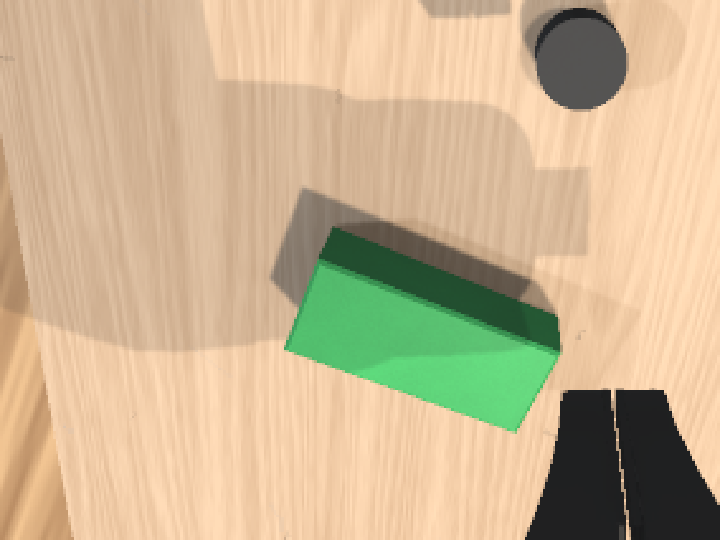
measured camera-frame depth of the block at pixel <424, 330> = 8 in
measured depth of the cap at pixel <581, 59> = 7 in
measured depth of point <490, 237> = 9 in
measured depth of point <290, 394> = 10 in
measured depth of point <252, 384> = 10 in
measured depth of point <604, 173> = 8 in
